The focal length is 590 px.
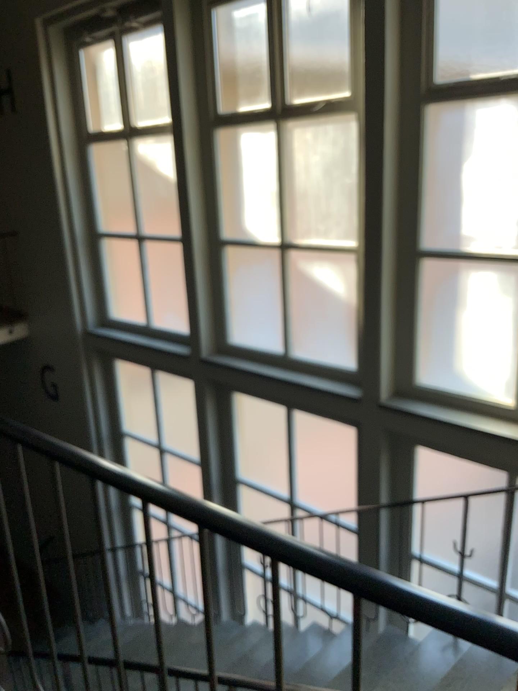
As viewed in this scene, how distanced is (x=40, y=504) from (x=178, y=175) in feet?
11.5

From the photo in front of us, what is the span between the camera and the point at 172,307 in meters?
4.93

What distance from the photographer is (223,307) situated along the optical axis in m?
4.73

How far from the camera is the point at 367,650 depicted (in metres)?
3.53

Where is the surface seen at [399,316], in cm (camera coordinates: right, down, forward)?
(85, -17, 359)

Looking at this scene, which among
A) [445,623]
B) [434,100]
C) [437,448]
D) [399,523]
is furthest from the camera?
[399,523]

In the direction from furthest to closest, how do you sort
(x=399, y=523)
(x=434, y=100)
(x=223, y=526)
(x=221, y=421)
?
(x=221, y=421), (x=399, y=523), (x=434, y=100), (x=223, y=526)

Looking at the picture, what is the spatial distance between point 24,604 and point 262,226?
330cm

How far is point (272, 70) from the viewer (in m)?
3.83

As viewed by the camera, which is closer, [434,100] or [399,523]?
[434,100]

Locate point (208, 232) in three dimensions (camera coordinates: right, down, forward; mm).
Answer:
(-402, -855, 4508)

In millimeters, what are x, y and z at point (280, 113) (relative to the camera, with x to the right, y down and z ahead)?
(134, -1498, 3824)

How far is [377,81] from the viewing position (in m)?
3.22

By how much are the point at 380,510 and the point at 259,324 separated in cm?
164

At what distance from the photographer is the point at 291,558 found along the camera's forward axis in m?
0.83

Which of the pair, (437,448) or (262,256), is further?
(262,256)

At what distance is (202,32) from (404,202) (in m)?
2.04

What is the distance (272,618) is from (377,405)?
2.86m

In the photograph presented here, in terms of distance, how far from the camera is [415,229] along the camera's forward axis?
3.46 metres

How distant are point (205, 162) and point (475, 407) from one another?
2593mm

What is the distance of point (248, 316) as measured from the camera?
4645 mm

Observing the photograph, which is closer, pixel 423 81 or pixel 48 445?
pixel 48 445

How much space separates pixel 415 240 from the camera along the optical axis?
3.48 m
